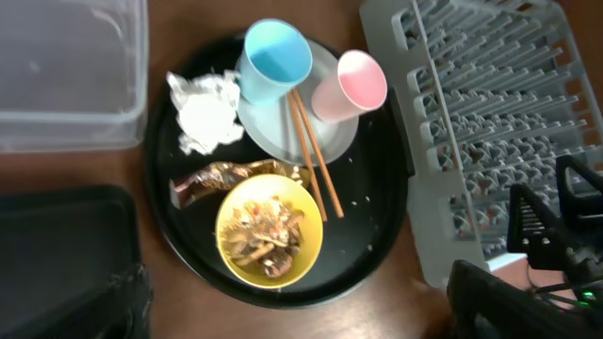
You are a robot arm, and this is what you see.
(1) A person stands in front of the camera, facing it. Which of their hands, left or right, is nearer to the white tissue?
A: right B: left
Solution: A
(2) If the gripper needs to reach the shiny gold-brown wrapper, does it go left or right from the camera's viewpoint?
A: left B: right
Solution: A
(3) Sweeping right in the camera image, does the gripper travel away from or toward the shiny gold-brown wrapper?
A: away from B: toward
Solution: A
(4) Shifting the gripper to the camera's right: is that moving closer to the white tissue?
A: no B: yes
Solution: A
